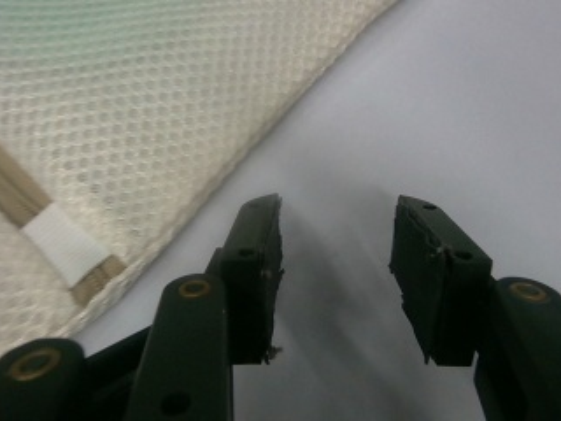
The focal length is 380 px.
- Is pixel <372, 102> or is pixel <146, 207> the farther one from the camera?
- pixel <372, 102>
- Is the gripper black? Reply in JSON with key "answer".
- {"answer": "yes"}
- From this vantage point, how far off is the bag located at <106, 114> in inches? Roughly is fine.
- 5 inches
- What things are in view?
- mesh fabric item, gripper fingers, pale surface
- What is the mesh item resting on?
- The mesh item is on a plain, pale grey surface.
